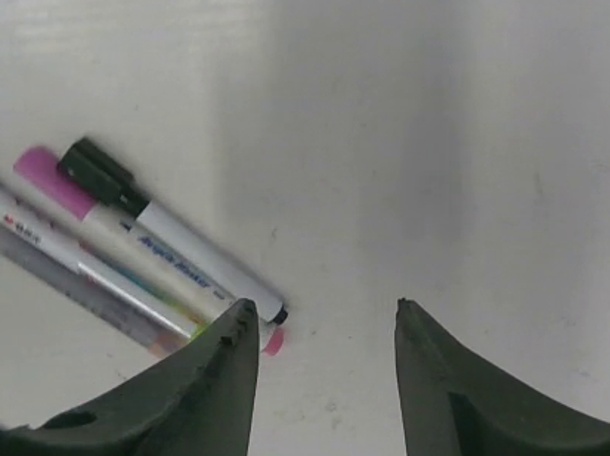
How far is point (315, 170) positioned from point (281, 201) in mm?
18

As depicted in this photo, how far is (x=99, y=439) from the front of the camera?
61 millimetres

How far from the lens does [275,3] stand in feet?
0.663

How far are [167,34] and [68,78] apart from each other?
40mm

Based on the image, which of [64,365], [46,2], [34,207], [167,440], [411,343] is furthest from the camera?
[64,365]

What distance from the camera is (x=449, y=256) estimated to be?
9.25 inches

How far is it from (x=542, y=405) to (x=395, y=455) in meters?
0.209

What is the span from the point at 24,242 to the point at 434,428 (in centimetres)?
18.5

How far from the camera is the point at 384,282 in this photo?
0.239 m

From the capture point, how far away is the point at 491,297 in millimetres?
242

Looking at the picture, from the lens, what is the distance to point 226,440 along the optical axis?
103 mm

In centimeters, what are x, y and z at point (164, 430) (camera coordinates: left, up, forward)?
(1.7, -2.5, 7.1)

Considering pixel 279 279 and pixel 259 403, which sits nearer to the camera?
pixel 279 279

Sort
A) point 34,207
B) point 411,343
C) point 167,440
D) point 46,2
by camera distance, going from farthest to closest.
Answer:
1. point 34,207
2. point 46,2
3. point 411,343
4. point 167,440

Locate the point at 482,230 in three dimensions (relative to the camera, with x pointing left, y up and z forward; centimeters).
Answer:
(-7.2, -0.1, 23.1)

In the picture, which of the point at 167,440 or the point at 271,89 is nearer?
the point at 167,440

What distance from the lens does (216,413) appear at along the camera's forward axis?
9.4 cm

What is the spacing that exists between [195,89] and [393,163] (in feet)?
0.258

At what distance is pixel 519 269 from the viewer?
23.7 centimetres

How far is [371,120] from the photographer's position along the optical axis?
0.216 m

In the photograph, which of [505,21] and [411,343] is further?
[505,21]

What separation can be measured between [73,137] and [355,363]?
14.7 centimetres

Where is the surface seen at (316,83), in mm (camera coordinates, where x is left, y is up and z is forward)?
(-4, 53, 211)
